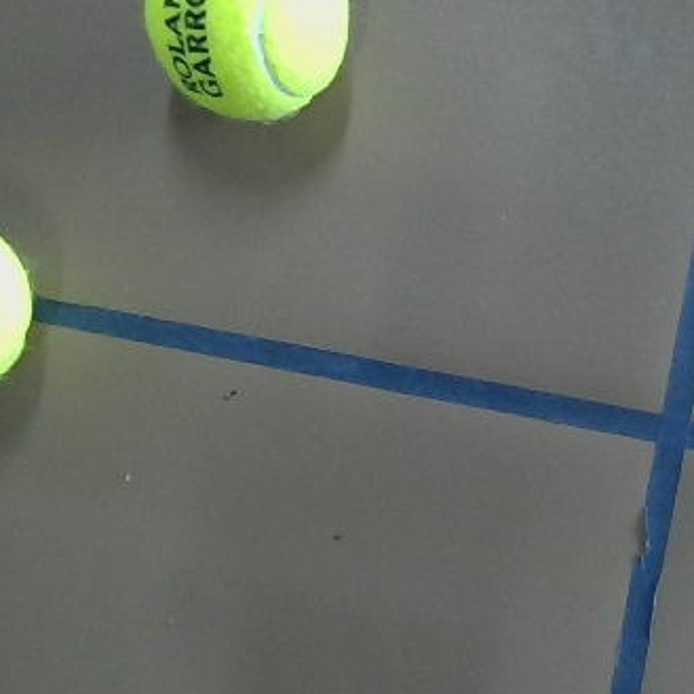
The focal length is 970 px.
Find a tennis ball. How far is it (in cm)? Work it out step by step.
Location: (243, 3)
Edge pixels: (146, 11), (347, 11)
Size in pixels = 347 - 146 = 201 px
Physical size: about 6.4 cm
Distance = focal length * physical size / size in pixels = 970 * 6.4 / 201 = 30.9 cm
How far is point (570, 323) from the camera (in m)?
0.350
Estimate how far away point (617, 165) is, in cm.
35.4
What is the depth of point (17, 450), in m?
0.361
